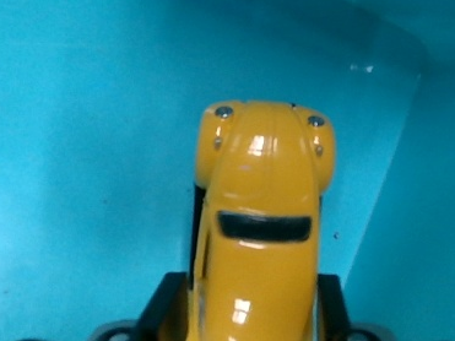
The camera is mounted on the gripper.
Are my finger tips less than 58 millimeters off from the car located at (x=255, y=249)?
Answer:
Yep.
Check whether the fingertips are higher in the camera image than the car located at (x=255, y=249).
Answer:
Nope.
